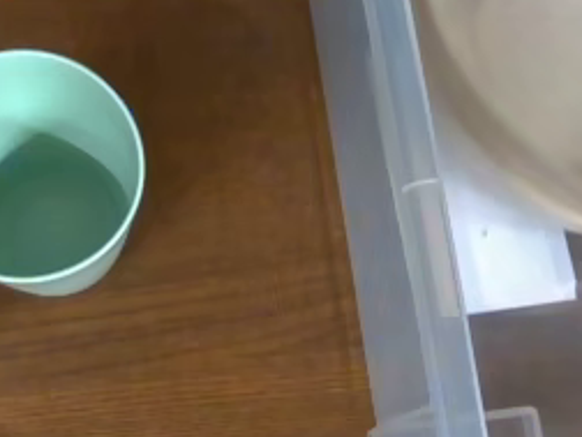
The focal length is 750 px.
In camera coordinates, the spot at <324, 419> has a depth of 30.8 centimetres.
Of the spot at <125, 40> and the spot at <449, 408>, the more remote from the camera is the spot at <125, 40>.
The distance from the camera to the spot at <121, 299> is 30.8 centimetres.
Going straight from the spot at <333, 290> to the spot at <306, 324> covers 1.9 centimetres.
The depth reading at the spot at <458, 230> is 33.6 centimetres.
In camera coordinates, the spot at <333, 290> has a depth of 32.5 centimetres.
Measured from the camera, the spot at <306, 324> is 31.8 centimetres away.
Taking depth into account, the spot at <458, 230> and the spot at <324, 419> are 10.0 centimetres apart.
